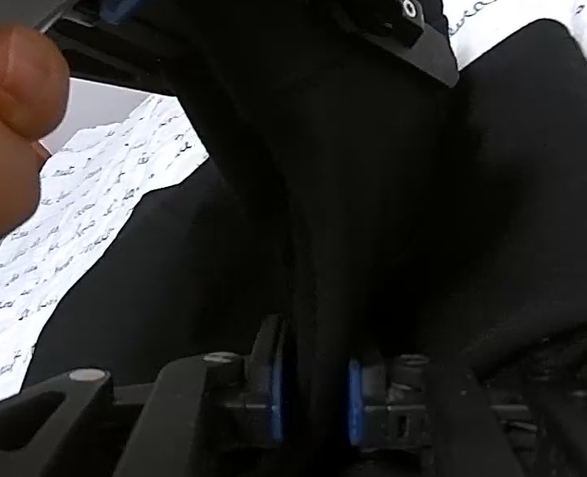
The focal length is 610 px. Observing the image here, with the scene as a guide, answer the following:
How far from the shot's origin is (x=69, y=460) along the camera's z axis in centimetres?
7.3

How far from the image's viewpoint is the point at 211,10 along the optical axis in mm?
118

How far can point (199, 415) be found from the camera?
8.3 cm

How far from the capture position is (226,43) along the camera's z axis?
12.0cm

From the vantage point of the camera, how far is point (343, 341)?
0.388ft

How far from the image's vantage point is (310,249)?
0.390ft

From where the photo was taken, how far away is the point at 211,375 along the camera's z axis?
3.92 inches

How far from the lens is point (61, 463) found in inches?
2.78
